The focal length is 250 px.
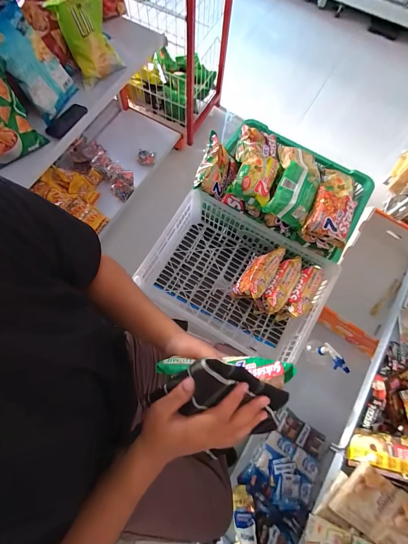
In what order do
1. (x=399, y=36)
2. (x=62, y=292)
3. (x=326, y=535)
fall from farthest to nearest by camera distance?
(x=399, y=36), (x=326, y=535), (x=62, y=292)

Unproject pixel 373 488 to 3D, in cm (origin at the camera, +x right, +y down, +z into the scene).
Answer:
(32.1, 41.6, 44.2)

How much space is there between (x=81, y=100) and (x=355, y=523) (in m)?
1.331

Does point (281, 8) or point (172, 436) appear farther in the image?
point (281, 8)

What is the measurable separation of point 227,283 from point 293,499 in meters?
0.731

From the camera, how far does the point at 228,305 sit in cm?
73.8

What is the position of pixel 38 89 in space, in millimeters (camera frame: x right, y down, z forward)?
(-512, -547, 808)

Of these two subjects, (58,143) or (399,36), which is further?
(399,36)

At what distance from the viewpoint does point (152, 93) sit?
134.6 centimetres

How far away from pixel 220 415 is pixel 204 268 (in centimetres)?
53.8

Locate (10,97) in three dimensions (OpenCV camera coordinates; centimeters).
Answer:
(-53.0, -46.3, 71.0)

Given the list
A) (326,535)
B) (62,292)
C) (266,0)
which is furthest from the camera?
(266,0)

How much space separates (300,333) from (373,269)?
2.716 feet

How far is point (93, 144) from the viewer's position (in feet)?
4.182

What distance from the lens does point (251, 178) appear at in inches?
25.73

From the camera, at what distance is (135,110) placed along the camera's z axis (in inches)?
56.79

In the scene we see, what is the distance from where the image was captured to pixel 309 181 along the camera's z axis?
66.2 cm

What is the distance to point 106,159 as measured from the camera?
1210 millimetres

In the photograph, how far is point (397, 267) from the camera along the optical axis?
1.166 meters

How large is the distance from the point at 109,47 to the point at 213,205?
671 millimetres

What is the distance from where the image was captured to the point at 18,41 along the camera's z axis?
0.750 meters

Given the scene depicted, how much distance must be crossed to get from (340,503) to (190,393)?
43.9cm

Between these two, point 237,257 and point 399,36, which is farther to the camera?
point 399,36
